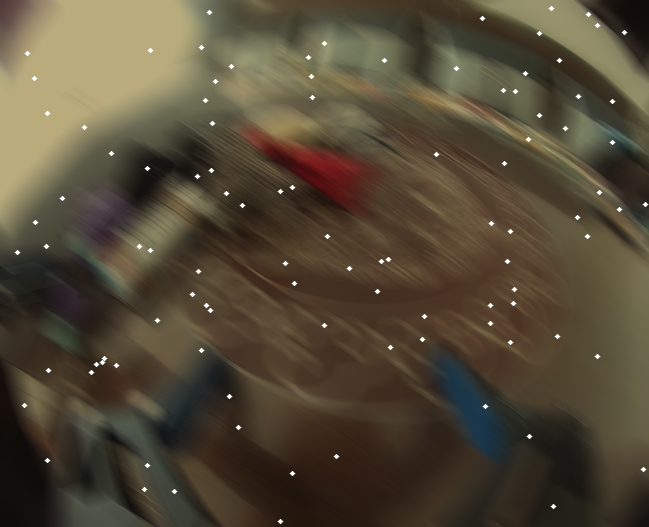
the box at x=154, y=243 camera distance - 5.3 inches.
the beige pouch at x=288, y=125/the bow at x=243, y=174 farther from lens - The beige pouch.
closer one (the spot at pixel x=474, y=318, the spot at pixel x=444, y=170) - The spot at pixel x=474, y=318.
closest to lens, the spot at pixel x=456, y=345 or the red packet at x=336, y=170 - The spot at pixel x=456, y=345.
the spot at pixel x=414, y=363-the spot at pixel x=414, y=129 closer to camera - The spot at pixel x=414, y=363.
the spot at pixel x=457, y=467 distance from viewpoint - 3.2 inches.
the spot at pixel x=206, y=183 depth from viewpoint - 5.0 inches.
